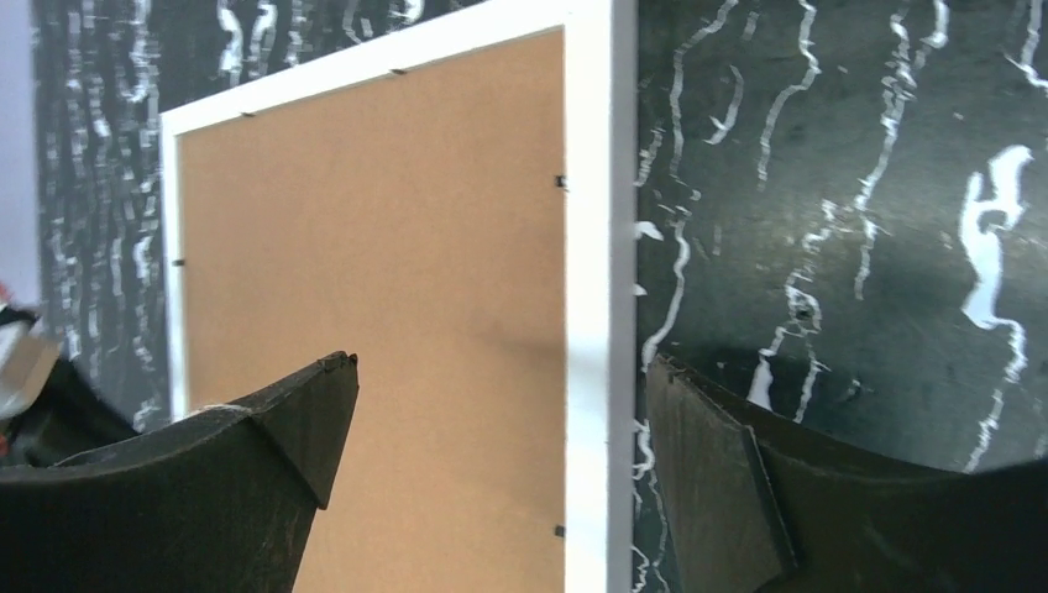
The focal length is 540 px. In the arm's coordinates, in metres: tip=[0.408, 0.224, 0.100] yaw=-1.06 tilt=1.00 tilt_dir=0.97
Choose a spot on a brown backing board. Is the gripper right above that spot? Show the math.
Brown backing board: pixel (372, 198)
Spot straight below the gripper: (600, 345)
Gap right in the picture ~ -0.123 m
Gap up in the picture ~ 0.068 m
Picture right, in the arm's axes = (cos(yaw), sin(yaw)) = (cos(-1.06), sin(-1.06)) = (0.489, -0.872)
Picture up, in the arm's axes = (-sin(yaw), cos(yaw)) = (0.872, 0.489)
Move = gap right * picture right + gap up * picture up = -0.123 * (0.489, -0.872) + 0.068 * (0.872, 0.489) = (-0.001, 0.141) m
New position = tip + move = (0.408, 0.224) + (-0.001, 0.141) = (0.407, 0.365) m
Distance to move = sqrt((-0.001)**2 + 0.141**2) = 0.141 m
Lined up (within 0.02 m)? 0.141 >= 0.02, so no
